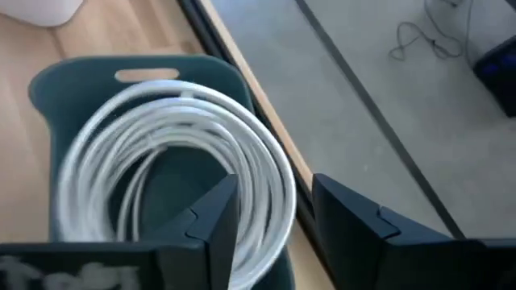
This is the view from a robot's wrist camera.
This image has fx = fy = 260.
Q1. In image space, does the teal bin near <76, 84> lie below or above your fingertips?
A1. Above.

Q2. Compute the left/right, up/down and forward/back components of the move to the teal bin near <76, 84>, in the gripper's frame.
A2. Left by 0.139 meters, up by 0.030 meters and forward by 0.092 meters.

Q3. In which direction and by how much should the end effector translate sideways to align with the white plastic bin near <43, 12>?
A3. Left by 0.213 meters.

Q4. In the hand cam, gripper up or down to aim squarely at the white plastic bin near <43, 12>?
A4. Up.

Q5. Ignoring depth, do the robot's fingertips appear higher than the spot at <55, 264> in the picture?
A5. Yes.

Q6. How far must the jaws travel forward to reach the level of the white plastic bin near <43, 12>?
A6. Approximately 0.178 meters.

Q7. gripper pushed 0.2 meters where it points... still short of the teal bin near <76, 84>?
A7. No.

